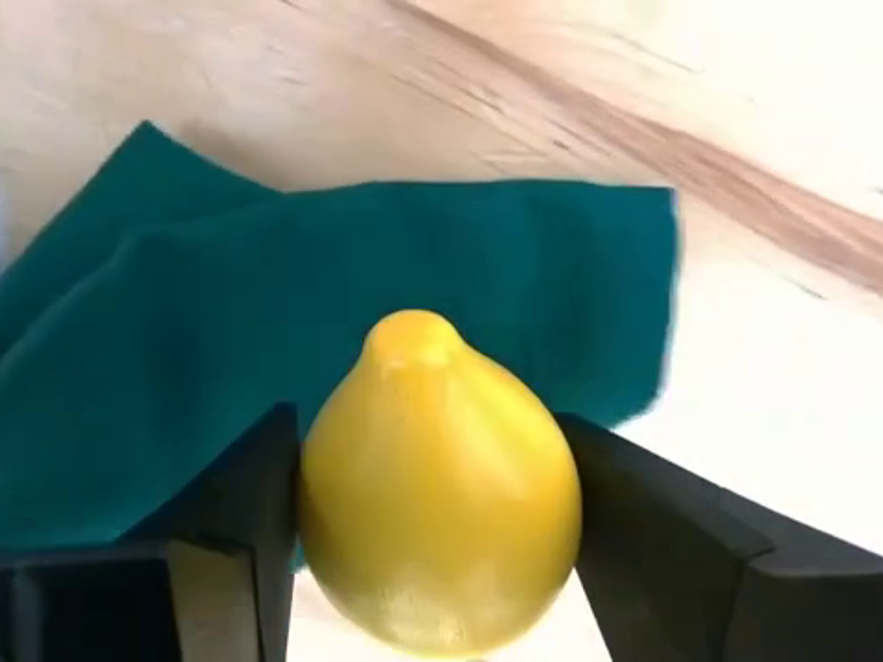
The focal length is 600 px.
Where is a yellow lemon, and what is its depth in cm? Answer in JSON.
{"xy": [436, 482], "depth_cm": 7.7}
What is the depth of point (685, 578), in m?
0.072
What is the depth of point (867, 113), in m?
0.113
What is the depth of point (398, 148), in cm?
11.9
